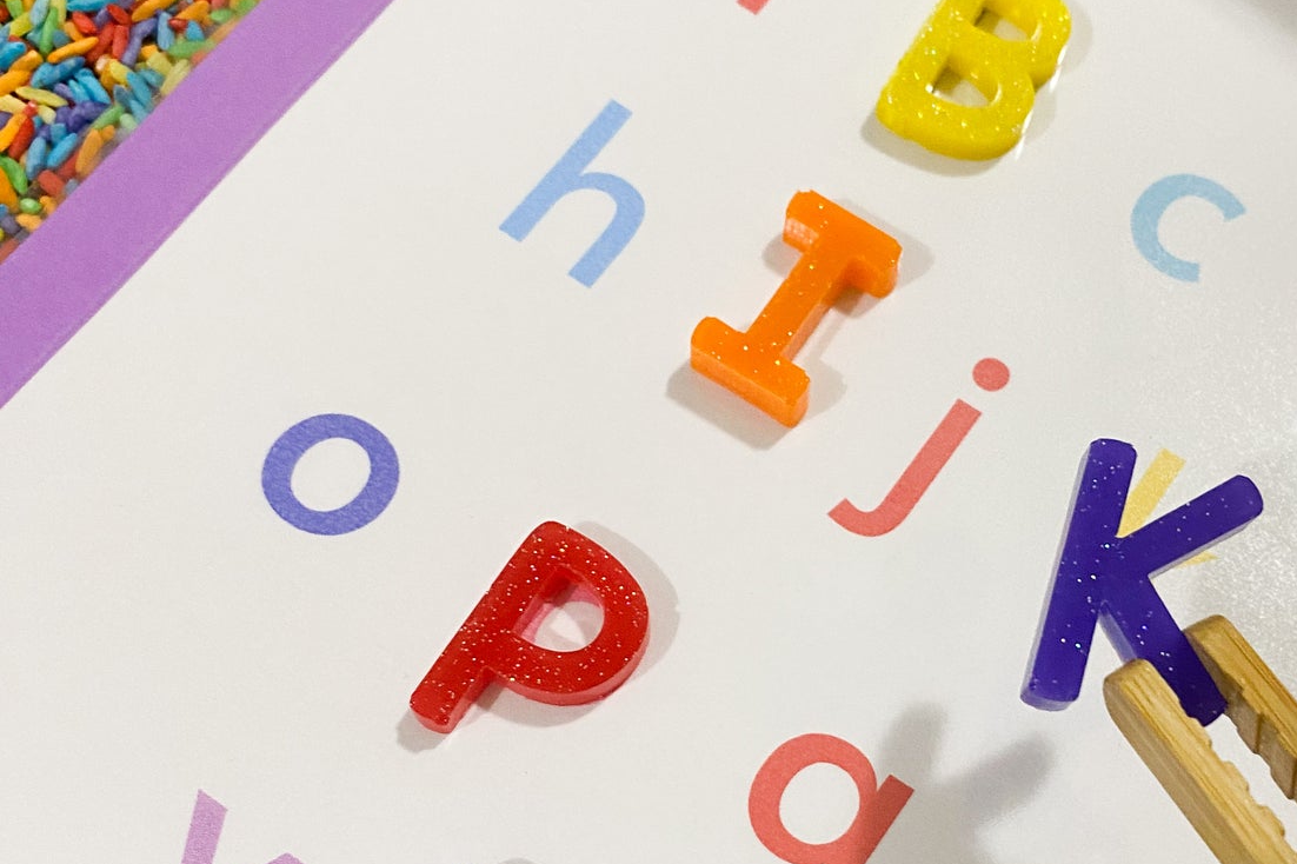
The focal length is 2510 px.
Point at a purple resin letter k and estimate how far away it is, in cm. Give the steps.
Position in the image: (1128, 583)
Edge pixels: (1066, 706), (1132, 450)
Size in pixels = √((1132 − 1066)² + (706 − 450)²) = 264 px
Physical size ≈ 3.3 cm
Distance = focal length × physical size / size in pixels = 2510 × 3.3 / 264 = 31.4 cm
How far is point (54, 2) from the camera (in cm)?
36.9
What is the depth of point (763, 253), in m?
0.335
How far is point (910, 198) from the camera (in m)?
0.340
